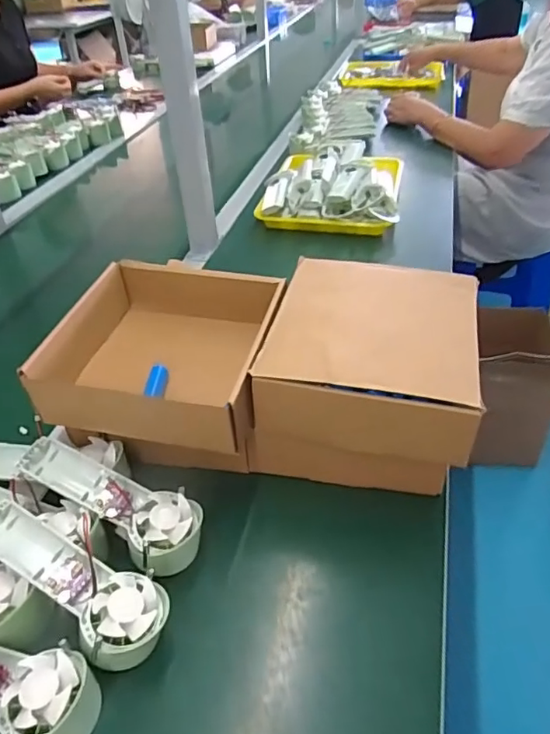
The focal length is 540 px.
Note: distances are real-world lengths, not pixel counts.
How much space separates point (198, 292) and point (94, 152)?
0.916 metres

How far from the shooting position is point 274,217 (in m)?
0.979

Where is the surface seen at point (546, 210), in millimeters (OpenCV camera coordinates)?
(713, -411, 1428)

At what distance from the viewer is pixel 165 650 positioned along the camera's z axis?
0.427 m

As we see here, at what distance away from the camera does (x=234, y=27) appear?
241.9cm

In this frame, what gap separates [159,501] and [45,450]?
118mm

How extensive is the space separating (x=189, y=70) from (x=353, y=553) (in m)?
0.669

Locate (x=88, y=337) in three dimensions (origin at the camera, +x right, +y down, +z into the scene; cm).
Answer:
(-19.9, -3.1, 57.8)

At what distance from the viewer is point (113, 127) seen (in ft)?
4.772

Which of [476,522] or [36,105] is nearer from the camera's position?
[476,522]

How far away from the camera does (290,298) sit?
0.542m

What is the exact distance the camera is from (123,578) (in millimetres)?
421

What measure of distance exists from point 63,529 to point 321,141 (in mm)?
1063

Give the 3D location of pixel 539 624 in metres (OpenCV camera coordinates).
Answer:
(0.558, 0.543, 1.148)

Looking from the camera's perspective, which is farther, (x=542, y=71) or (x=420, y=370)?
(x=542, y=71)

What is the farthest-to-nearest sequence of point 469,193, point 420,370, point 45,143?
point 469,193 > point 45,143 > point 420,370

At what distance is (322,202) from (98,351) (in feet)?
1.756

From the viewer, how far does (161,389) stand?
1.746 feet

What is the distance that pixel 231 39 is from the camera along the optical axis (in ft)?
7.790

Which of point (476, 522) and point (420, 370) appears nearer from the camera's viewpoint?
point (420, 370)

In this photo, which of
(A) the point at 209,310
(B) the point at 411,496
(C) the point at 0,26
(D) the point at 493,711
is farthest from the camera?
(C) the point at 0,26

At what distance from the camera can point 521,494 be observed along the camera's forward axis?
1.379 meters

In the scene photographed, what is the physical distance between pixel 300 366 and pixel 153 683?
272mm
